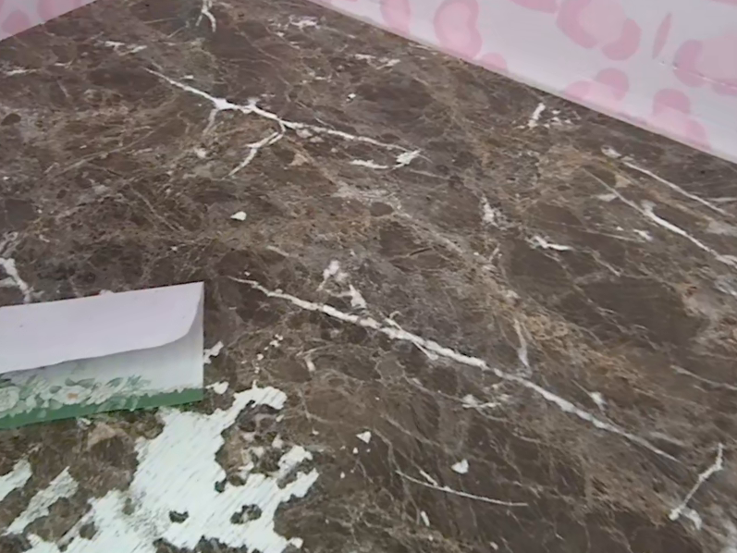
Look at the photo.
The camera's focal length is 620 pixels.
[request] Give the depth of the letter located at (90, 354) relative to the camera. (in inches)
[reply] 12.7 inches
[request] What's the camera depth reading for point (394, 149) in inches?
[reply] 19.8 inches
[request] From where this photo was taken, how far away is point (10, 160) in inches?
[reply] 19.0 inches
